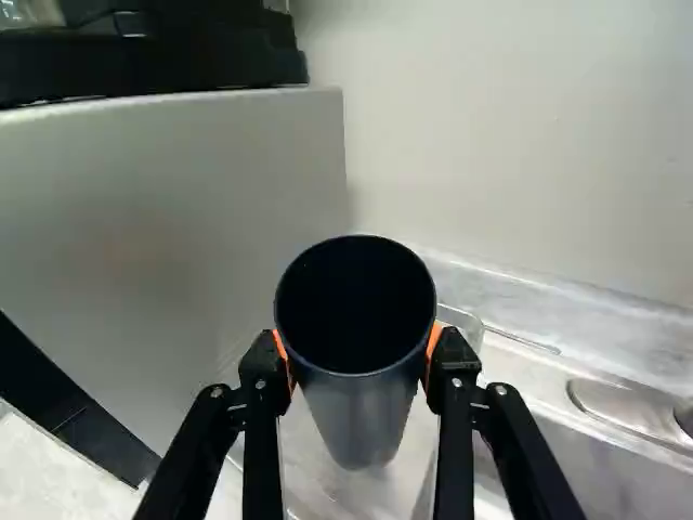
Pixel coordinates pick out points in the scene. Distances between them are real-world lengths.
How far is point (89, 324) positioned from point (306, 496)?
23.2 cm

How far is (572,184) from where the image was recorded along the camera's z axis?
30.8cm

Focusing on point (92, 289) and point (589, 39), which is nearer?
point (92, 289)

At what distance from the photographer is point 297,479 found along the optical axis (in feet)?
0.83

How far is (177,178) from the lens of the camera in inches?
7.27

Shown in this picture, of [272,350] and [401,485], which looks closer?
[272,350]

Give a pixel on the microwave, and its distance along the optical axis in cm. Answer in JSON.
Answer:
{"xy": [164, 217], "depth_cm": 18.4}

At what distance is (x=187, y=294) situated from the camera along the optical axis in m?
0.21

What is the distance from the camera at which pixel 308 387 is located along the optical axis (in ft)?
0.37

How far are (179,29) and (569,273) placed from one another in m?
0.49

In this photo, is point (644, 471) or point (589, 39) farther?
point (644, 471)

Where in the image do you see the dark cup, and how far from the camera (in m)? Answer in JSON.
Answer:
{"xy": [357, 416], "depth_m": 0.116}

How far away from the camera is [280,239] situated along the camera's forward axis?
0.964 feet

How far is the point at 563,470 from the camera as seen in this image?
0.32 meters

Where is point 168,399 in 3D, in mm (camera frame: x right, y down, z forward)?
(-164, 112, 223)

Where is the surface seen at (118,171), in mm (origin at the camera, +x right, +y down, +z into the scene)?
(-145, -60, 155)

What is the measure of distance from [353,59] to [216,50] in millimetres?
214

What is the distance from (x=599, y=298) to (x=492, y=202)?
188 millimetres

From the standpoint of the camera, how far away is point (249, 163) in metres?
0.23
